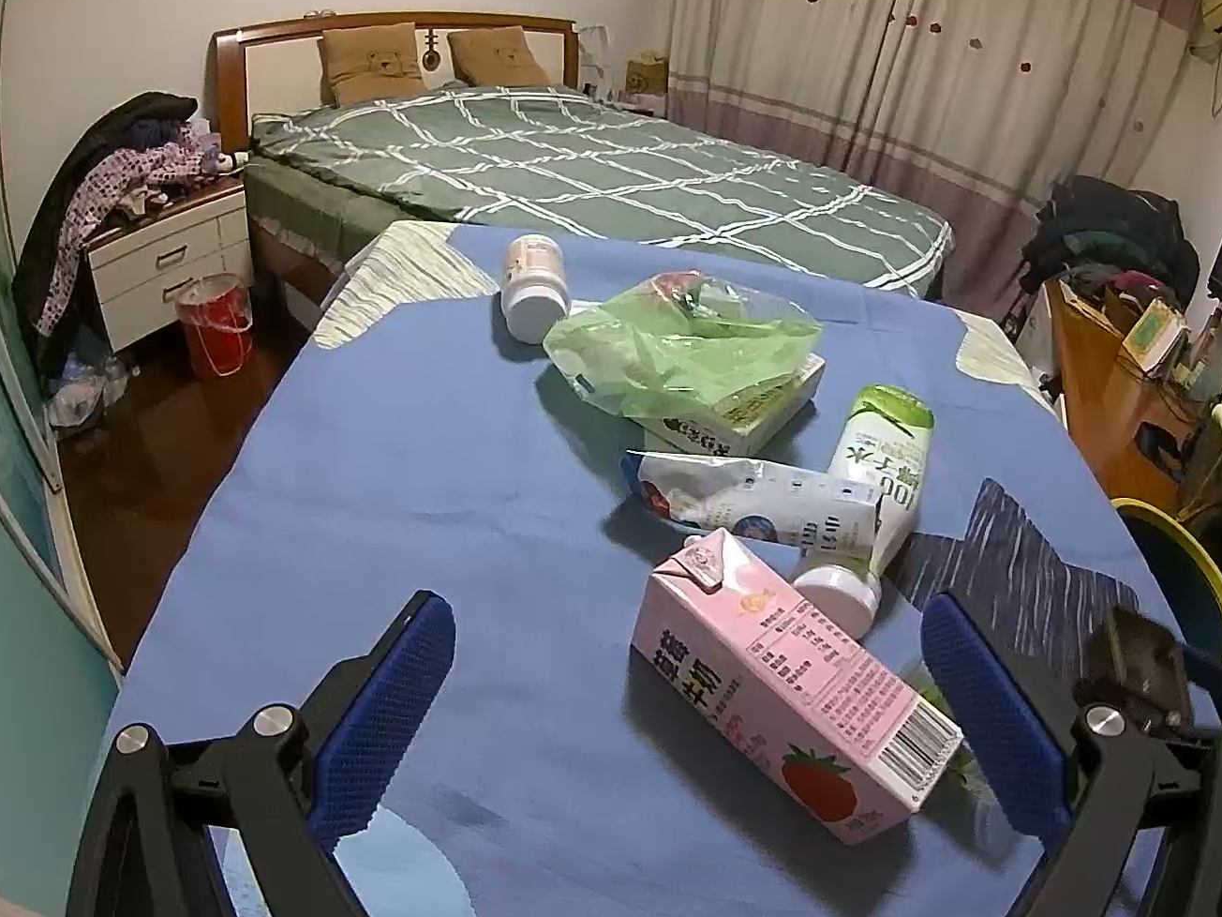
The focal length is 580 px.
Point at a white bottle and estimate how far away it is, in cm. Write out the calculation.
Pixel: (537, 298)
Edges: (501, 289), (567, 289)
Apparent span = 567 - 501 = 66 px
Physical span ≈ 4.5 cm
Depth = focal length * physical span / apparent span = 580 * 4.5 / 66 = 39.5 cm
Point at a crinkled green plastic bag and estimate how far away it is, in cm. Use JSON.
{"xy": [678, 345], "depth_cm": 34.1}
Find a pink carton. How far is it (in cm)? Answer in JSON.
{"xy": [813, 709], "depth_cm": 16.4}
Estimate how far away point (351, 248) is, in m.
1.16
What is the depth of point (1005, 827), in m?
0.18
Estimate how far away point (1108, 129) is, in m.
2.03
